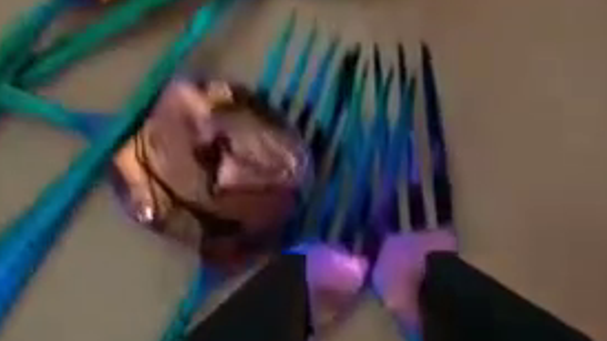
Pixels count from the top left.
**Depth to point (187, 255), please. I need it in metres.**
around 0.188 metres

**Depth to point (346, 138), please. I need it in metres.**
around 0.187 metres

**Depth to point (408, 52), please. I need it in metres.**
around 0.192 metres

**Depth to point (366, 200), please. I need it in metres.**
around 0.182 metres

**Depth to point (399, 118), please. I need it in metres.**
around 0.187 metres

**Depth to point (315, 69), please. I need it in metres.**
around 0.193 metres

